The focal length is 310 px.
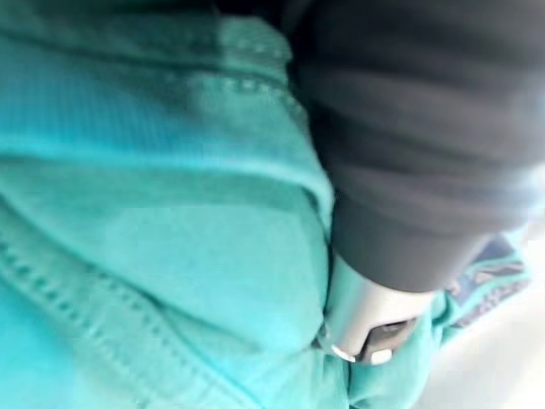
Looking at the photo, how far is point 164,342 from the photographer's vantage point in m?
0.07

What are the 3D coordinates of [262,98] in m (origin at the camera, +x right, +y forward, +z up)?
(-0.003, 0.080, 0.028)

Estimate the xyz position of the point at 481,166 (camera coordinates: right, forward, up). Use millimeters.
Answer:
(50, 73, 9)

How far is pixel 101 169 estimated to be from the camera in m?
0.07

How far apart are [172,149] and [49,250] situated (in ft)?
0.10

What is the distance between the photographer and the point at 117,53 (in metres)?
0.07

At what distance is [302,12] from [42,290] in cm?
8.1

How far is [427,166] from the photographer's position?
0.07 meters

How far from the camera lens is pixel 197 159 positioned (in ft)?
0.23

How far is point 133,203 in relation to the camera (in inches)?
2.68

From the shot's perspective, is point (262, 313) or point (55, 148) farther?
point (262, 313)

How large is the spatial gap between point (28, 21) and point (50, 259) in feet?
0.17

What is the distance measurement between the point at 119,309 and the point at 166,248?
0.053 ft

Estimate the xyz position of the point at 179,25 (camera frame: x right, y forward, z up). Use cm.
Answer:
(-2.3, 7.6, 4.4)

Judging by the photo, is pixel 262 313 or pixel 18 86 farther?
pixel 262 313

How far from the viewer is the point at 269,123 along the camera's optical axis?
80mm

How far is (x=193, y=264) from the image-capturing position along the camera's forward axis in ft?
0.24

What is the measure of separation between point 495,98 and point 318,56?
0.04 metres

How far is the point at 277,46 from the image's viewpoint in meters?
0.08

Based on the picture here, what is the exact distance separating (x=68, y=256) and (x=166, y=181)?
2.5 centimetres
